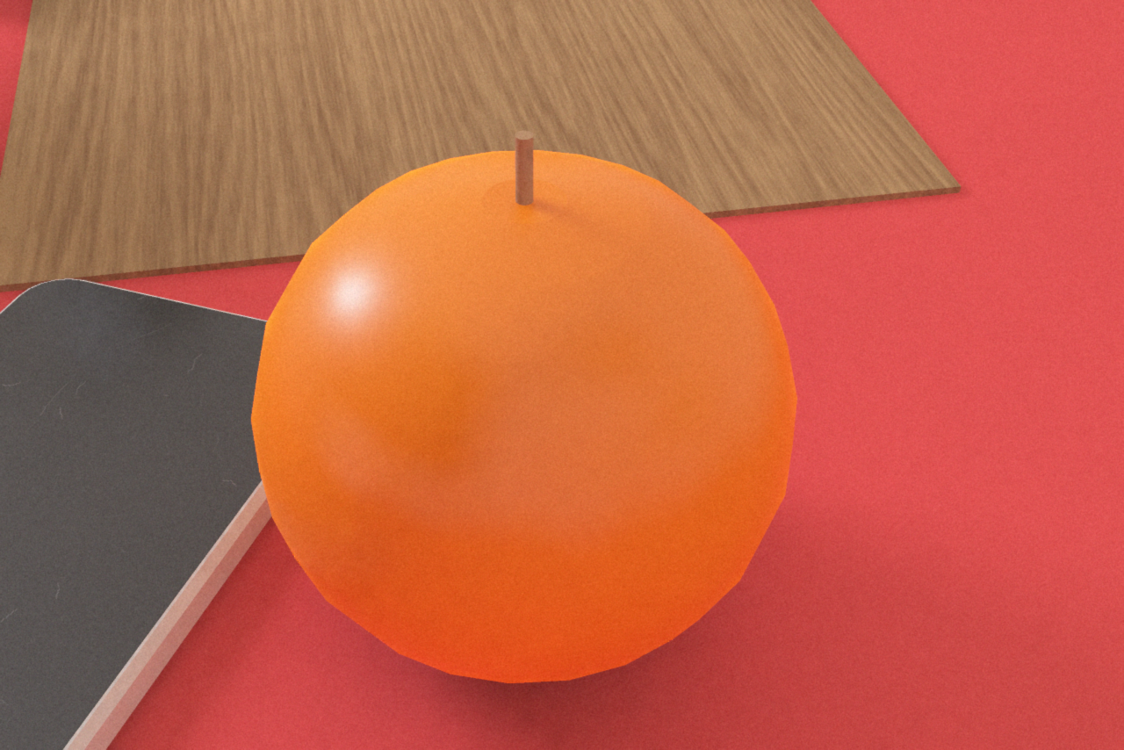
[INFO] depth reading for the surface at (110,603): 231 mm.
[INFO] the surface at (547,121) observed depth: 369 mm.
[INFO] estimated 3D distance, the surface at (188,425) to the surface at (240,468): 16 mm.
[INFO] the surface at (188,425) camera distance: 265 mm.
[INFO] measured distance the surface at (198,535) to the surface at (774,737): 100 mm.
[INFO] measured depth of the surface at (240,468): 256 mm.
